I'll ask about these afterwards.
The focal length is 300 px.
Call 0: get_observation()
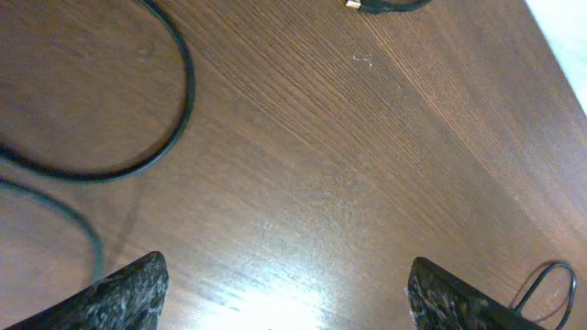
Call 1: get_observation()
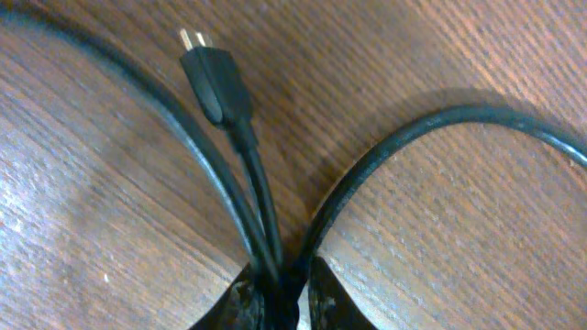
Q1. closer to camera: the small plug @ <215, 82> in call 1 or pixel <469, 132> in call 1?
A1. the small plug @ <215, 82> in call 1

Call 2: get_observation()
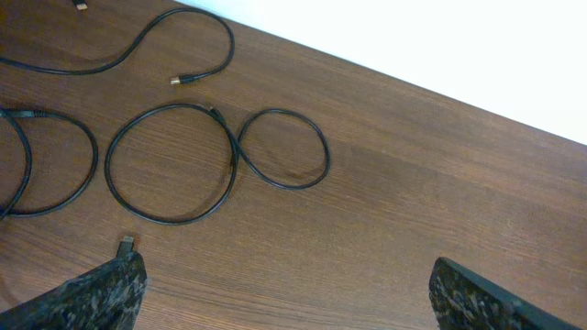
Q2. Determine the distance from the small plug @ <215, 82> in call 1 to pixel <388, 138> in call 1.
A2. ~56 mm

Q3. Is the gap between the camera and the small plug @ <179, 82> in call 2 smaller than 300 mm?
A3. no

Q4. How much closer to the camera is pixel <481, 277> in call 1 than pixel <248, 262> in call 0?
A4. 158 mm

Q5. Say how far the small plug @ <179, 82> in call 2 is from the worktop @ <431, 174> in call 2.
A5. ~417 mm

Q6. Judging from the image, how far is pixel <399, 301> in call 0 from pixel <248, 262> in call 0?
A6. ~203 mm

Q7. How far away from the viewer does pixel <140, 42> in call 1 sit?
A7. ~89 mm

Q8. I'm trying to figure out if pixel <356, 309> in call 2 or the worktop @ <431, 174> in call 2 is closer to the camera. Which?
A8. pixel <356, 309> in call 2

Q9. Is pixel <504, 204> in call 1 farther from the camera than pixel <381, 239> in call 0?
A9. no

